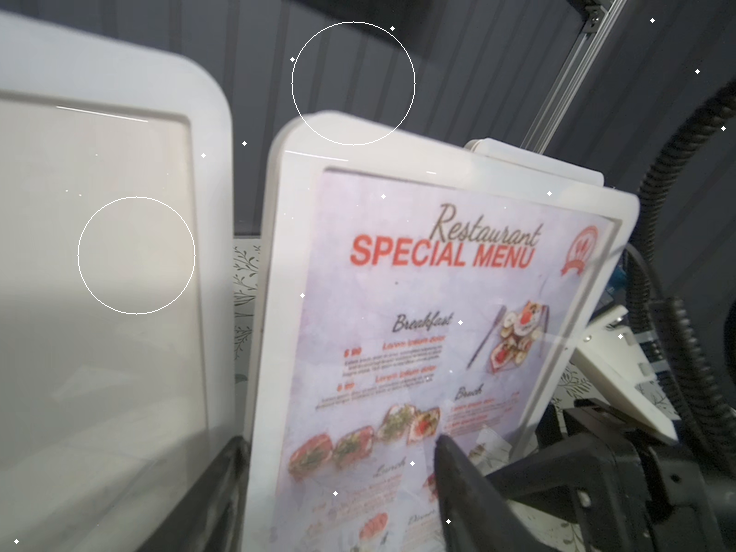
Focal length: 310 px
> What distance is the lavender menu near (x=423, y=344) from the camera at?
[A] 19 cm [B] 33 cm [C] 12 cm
C
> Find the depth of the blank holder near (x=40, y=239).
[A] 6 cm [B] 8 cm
A
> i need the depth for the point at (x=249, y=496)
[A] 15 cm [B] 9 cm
B
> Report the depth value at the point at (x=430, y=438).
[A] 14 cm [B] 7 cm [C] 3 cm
A
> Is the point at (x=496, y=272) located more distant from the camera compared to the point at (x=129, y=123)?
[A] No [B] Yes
B
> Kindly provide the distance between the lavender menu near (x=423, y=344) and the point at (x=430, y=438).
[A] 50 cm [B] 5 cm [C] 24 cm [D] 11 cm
B
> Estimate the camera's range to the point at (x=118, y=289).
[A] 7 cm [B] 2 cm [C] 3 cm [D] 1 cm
A
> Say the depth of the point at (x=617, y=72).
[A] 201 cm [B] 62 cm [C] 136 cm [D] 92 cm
B
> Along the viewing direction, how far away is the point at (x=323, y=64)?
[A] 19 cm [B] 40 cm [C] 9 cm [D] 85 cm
B
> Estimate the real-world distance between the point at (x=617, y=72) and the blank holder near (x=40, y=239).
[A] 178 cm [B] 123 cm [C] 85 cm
C
